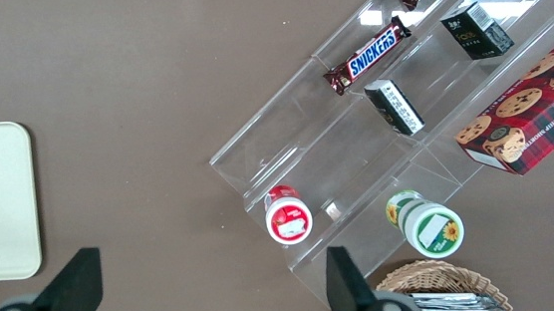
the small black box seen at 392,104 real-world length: 76 millimeters
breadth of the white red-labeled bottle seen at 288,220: 47 millimeters
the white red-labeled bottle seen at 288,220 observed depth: 413 millimeters
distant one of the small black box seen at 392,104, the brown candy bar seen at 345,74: The brown candy bar
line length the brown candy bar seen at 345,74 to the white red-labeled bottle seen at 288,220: 222 millimeters
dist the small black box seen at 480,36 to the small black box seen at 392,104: 140 millimeters
